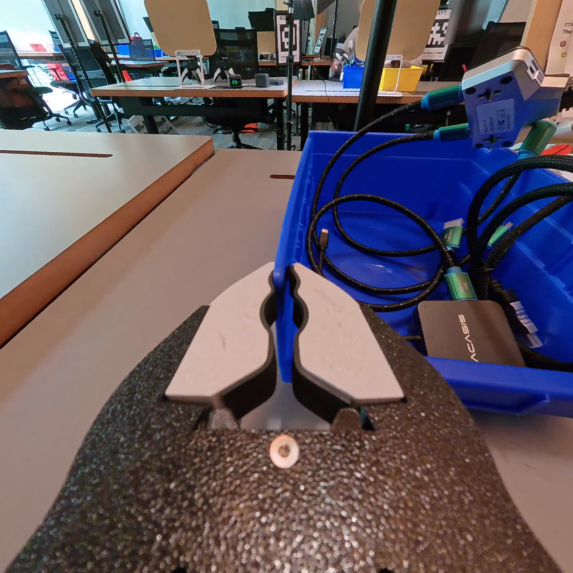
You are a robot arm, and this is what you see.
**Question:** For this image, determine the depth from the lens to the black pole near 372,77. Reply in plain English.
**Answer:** 64.0 centimeters or so.

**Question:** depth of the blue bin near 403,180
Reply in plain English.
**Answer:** The blue bin near 403,180 sits about 32.4 centimeters away.

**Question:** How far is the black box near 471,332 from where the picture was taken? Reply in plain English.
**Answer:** It's about 17.4 centimeters away.

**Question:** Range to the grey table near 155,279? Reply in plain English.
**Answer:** The depth is 26.2 centimeters.

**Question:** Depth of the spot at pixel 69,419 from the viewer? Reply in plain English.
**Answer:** Roughly 16.2 centimeters from the viewpoint.

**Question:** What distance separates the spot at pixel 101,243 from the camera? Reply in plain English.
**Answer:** 29.7 centimeters from the camera.

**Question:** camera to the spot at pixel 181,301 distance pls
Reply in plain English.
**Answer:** Somewhere near 23.8 centimeters.

